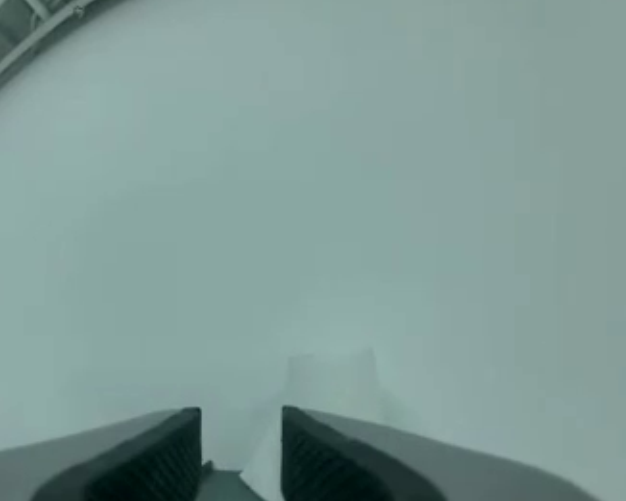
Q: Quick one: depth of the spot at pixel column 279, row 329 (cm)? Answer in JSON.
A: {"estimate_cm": 26.7}
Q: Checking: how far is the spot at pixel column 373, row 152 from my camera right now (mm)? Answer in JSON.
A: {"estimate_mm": 332}
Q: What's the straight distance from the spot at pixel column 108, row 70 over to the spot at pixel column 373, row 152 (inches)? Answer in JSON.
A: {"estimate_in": 26.3}
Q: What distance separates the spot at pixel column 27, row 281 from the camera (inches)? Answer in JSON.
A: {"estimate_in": 12.7}
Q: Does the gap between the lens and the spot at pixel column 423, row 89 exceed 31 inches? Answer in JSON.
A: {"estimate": false}
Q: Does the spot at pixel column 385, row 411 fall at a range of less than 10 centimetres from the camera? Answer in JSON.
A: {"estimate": false}
